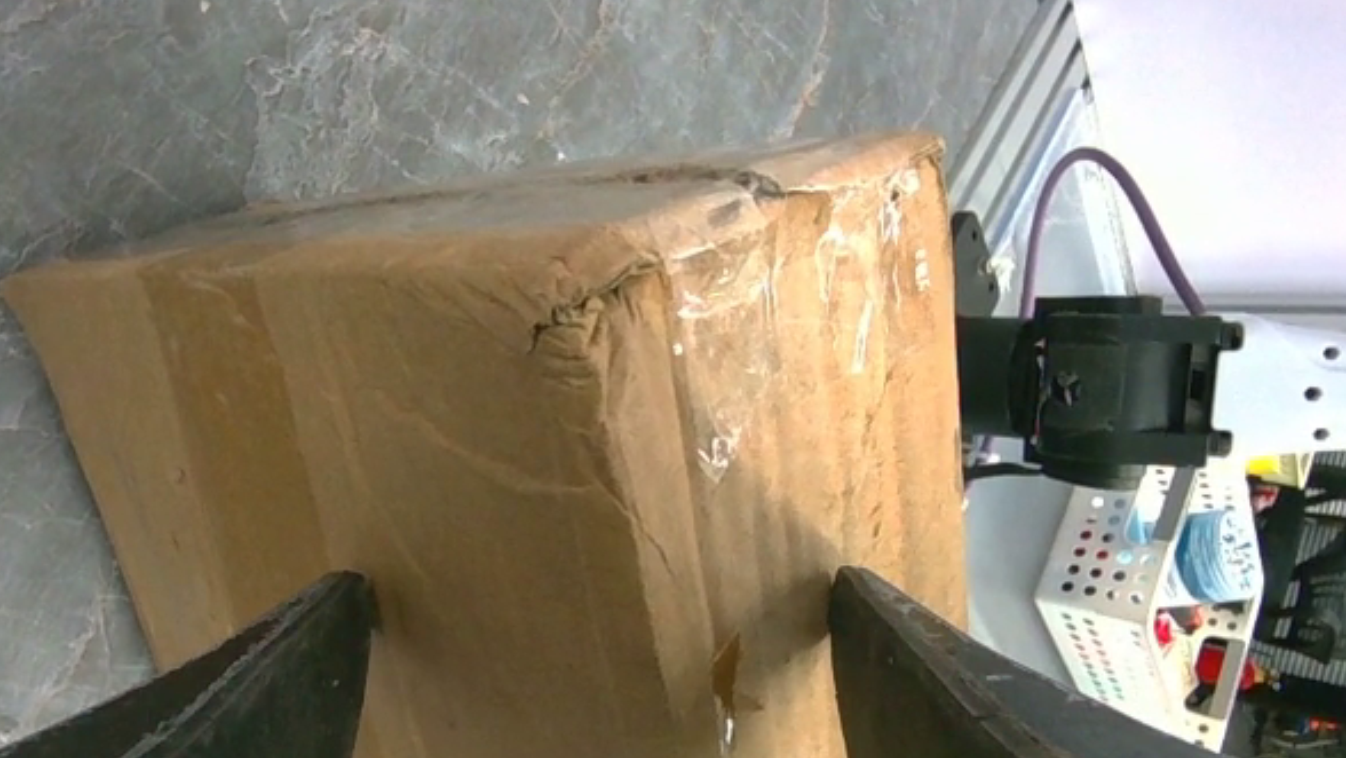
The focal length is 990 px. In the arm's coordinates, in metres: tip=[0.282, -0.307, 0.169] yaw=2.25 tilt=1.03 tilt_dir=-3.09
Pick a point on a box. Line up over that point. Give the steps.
Box: pixel (559, 392)
Where the gripper would land: (593, 582)
Error right in the image: about -0.033 m
Error up in the image: about 0.031 m
Image right, in the arm's axes = (cos(yaw), sin(yaw)) = (cos(2.25), sin(2.25)) = (-0.628, 0.778)
Image up, in the arm's axes = (-sin(yaw), cos(yaw)) = (-0.778, -0.628)
Move = error right * image right + error up * image up = -0.033 * (-0.628, 0.778) + 0.031 * (-0.778, -0.628) = (-0.003, -0.045) m
New position = tip + move = (0.282, -0.307) + (-0.003, -0.045) = (0.279, -0.352) m
Length of the move = sqrt((-0.003)^2 + (-0.045)^2) = 0.045 m
Already lined up (within 0.02 m)? 0.045 >= 0.02, so no
